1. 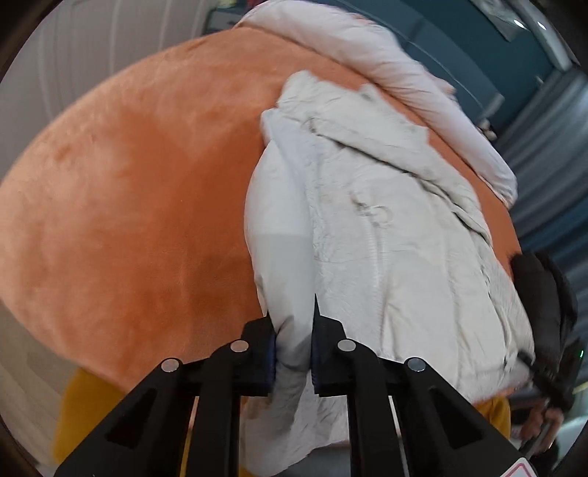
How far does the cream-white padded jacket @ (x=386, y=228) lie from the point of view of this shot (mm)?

256

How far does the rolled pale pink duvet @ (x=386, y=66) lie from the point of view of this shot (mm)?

641

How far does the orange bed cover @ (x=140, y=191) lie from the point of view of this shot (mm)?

187

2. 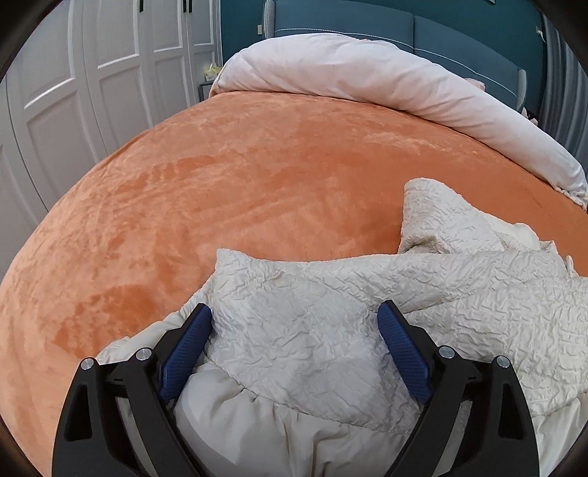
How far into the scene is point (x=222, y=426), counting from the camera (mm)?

62

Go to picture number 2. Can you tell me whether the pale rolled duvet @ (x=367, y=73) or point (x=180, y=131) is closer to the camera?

point (x=180, y=131)

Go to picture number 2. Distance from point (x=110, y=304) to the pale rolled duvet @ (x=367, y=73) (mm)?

731

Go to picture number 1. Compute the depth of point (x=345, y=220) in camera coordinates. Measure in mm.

241

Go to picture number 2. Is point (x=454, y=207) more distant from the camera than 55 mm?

yep

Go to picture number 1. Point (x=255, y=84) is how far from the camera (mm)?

358

